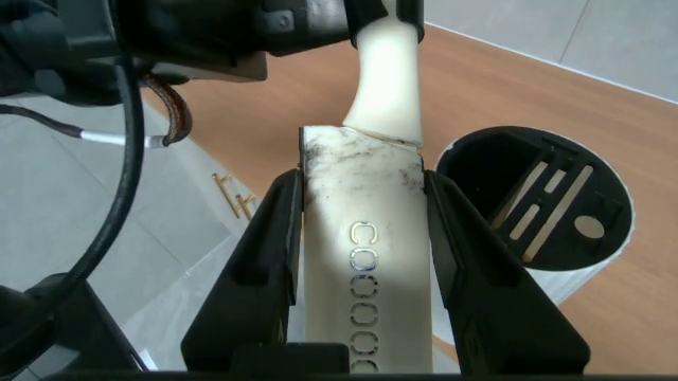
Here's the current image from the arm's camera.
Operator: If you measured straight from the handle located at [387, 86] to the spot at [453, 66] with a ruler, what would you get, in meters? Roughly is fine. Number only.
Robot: 0.69
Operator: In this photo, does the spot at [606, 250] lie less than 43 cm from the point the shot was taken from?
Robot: yes
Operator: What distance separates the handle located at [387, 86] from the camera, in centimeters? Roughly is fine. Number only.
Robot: 15
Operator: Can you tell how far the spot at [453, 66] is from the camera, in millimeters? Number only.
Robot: 756
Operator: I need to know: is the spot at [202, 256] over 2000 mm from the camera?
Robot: no
